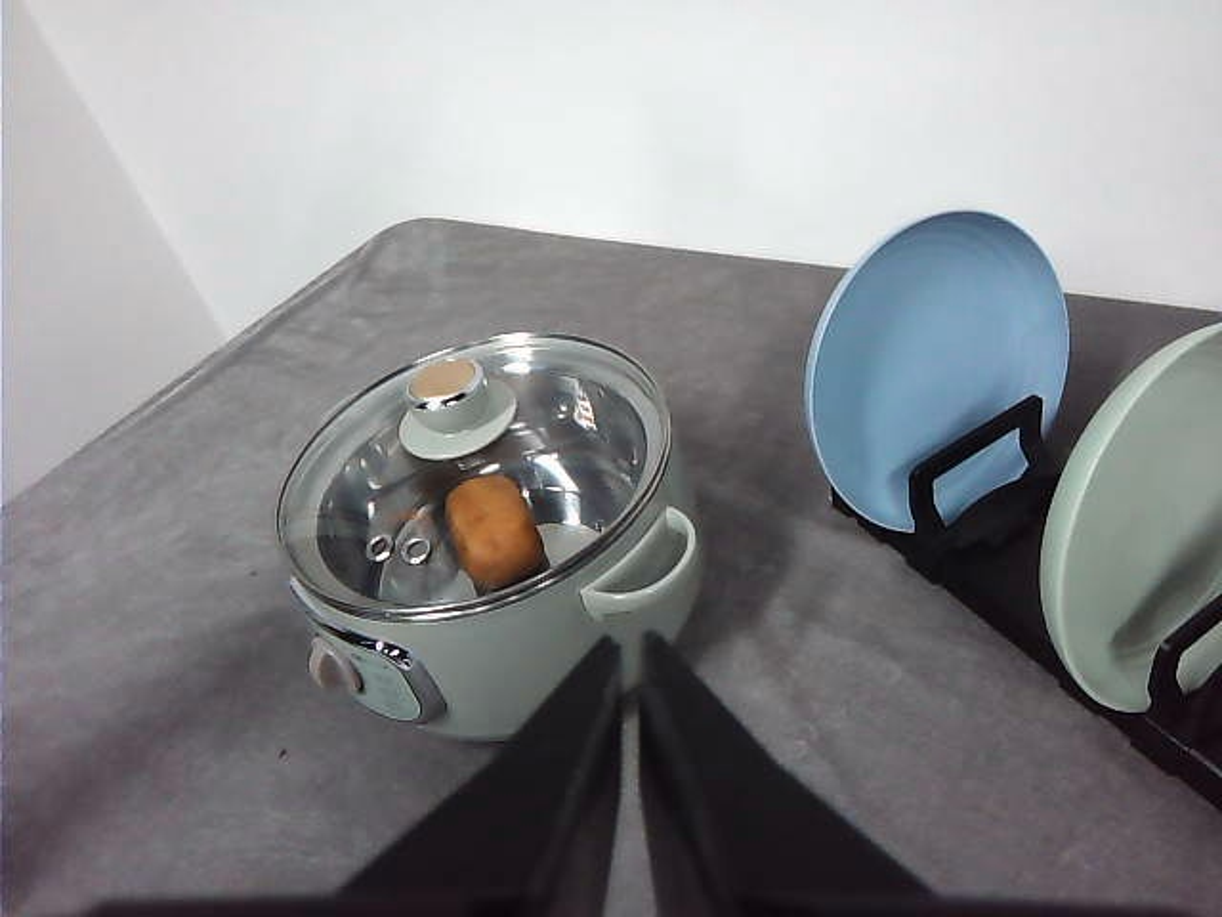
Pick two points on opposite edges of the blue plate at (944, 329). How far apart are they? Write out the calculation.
Real size ≈ 19.3 cm
Edge pixels: (815, 446), (1053, 269)
Size in pixels = √((1053 - 815)² + (446 - 269)²) = 297 px
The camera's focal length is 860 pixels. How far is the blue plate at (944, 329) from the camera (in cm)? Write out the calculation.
Distance = focal length · real size / size in pixels = 860 · 19.3 / 297 = 55.9 cm
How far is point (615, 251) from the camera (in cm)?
95.8
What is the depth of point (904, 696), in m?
0.498
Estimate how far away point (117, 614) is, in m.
0.682
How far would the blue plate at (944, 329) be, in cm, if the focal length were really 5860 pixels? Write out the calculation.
Distance = focal length · real size / size in pixels = 5860 · 19.3 / 297 = 380.8 cm
